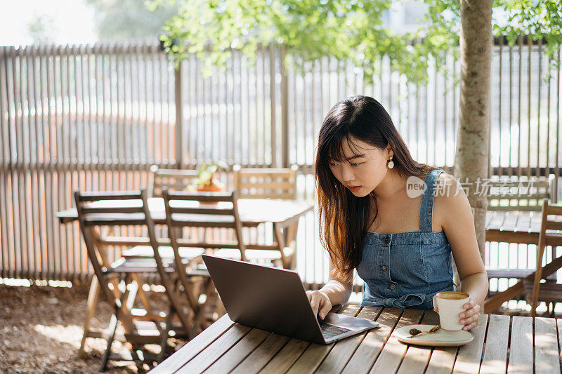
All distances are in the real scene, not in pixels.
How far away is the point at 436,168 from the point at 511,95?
3.23 meters

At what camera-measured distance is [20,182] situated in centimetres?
607

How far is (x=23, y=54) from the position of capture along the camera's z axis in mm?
5969

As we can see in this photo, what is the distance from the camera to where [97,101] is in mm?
5910

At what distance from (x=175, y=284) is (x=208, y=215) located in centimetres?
92

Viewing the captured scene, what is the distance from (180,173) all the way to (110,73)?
1347 mm

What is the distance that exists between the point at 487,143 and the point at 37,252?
4.72 meters

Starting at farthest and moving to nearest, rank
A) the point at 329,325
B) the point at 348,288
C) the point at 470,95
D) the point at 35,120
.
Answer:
1. the point at 35,120
2. the point at 470,95
3. the point at 348,288
4. the point at 329,325

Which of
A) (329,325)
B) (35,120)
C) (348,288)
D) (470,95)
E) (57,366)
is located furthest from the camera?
(35,120)

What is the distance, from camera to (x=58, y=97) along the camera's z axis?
5.96 meters

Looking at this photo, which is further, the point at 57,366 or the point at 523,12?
the point at 57,366

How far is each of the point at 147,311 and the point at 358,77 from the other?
2.64m

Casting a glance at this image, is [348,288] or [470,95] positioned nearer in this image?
[348,288]

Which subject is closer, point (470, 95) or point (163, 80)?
point (470, 95)

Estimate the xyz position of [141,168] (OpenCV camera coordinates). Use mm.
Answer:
(-1309, -178, 5848)

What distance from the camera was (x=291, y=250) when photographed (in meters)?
4.77

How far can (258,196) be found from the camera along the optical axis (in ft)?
17.4

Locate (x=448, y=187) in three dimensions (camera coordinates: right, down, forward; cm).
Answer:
(56, 0, 210)

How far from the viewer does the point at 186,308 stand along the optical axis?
536 centimetres

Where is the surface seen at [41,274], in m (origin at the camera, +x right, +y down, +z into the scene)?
(-2.32, 0.84, 6.04)

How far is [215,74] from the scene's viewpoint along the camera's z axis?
5598mm

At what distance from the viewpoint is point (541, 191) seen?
439 centimetres

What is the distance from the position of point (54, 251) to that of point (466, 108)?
4.47 meters
